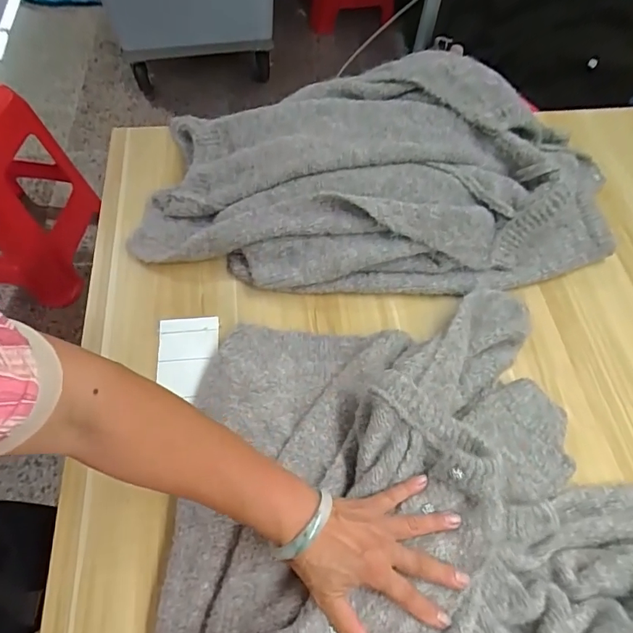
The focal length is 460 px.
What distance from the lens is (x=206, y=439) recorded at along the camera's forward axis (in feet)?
1.163

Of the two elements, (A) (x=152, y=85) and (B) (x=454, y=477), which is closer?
(B) (x=454, y=477)

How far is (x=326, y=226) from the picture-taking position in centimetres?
58.8

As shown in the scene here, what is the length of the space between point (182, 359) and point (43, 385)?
30.1cm

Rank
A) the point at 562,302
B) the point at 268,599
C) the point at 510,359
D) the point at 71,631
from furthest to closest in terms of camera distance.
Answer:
the point at 562,302, the point at 510,359, the point at 71,631, the point at 268,599

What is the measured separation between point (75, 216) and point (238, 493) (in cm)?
141.8

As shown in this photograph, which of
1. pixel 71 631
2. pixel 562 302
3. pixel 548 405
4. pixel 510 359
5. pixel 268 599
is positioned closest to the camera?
pixel 268 599

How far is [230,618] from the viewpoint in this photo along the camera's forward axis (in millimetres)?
401

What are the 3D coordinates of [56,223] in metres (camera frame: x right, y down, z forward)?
(-0.862, -0.308, 1.509)

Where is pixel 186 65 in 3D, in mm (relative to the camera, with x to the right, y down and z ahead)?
(-481, -925, 1680)

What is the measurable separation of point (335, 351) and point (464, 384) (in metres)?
0.162

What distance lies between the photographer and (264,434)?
1.615 feet

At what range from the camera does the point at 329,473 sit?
0.469 meters

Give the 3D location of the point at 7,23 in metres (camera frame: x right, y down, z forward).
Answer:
(-1.430, -1.353, 2.105)

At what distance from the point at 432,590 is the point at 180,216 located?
0.556 meters

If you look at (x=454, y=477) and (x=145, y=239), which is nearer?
(x=454, y=477)

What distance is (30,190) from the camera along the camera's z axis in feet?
5.163

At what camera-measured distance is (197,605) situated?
418 millimetres

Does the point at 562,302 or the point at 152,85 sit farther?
the point at 152,85

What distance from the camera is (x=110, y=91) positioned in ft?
6.075

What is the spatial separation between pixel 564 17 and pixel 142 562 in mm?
1780

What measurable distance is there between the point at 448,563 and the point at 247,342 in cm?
32.3

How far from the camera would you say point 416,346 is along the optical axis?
0.555 m
